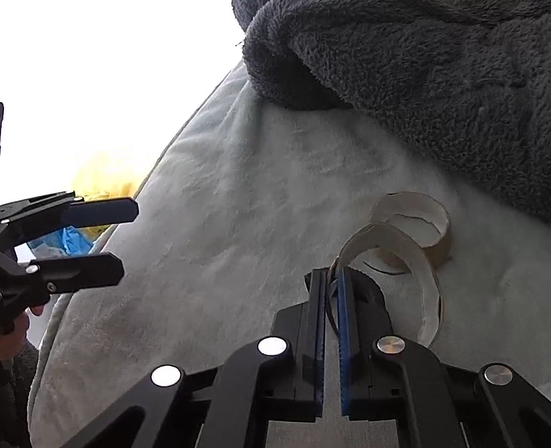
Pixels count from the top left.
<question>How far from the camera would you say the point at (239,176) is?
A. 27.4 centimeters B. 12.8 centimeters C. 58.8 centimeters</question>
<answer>A</answer>
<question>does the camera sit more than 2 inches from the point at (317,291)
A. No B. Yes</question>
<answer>B</answer>
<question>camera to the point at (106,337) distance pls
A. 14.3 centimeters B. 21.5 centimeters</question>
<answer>B</answer>
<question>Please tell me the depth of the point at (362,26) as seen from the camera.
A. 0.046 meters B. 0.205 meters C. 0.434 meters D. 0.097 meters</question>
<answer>B</answer>
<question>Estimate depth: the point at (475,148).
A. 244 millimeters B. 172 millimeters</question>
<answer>B</answer>
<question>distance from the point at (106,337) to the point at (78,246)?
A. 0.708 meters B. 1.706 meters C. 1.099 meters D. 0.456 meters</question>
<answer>A</answer>
